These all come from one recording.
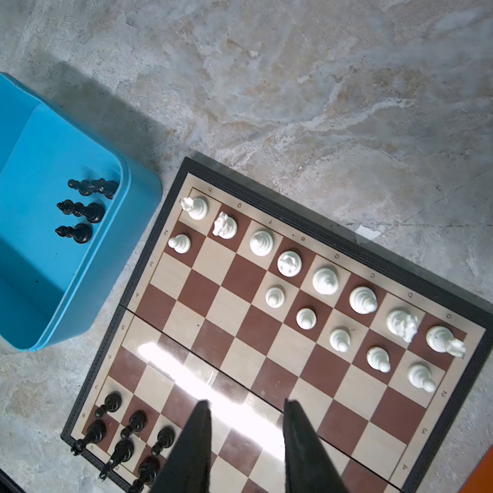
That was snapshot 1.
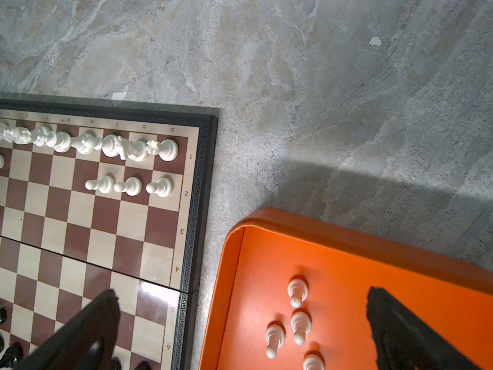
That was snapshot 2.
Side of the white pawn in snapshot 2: left.
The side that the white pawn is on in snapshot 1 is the right.
